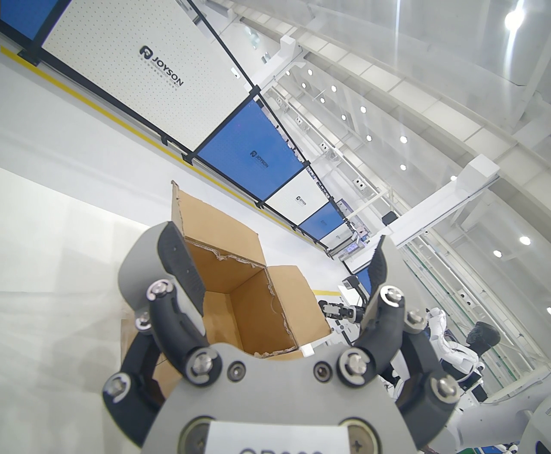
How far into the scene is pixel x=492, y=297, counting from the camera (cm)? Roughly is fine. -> about 646 centimetres
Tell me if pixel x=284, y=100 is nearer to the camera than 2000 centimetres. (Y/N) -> Y
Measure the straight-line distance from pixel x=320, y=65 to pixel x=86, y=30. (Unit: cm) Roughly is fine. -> about 1026 centimetres
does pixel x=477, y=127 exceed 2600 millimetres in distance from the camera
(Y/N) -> Y
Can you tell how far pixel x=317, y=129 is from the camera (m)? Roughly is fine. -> about 8.74 metres
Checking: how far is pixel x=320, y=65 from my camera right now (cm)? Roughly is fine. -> about 901 centimetres
